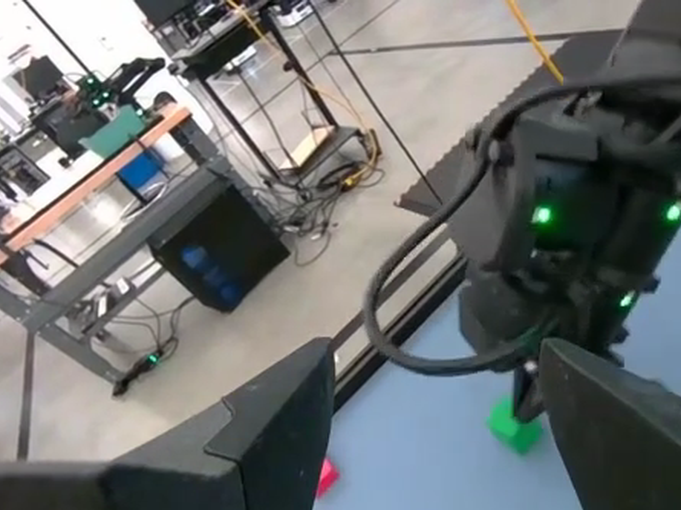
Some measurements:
Give the along-axis distance from the fingertip plane to the green block. (in cm) Just the number.
Answer: 23.5
For alignment with the green block, how should the TCP move across and up or down in its own frame? (in cm) Just the number. Count left and down as positive.
Answer: -8.7, 19.2
